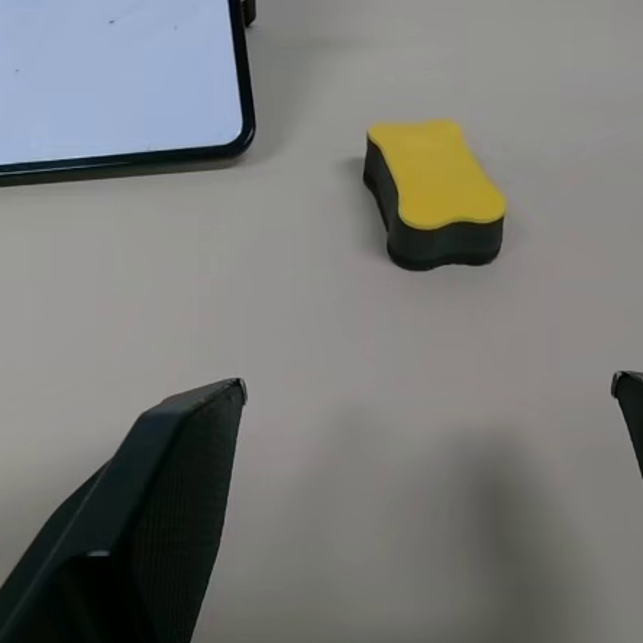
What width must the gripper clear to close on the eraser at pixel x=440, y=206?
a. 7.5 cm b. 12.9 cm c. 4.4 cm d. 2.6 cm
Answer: c
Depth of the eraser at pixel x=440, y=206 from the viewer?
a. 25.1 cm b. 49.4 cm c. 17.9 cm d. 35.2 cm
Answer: c
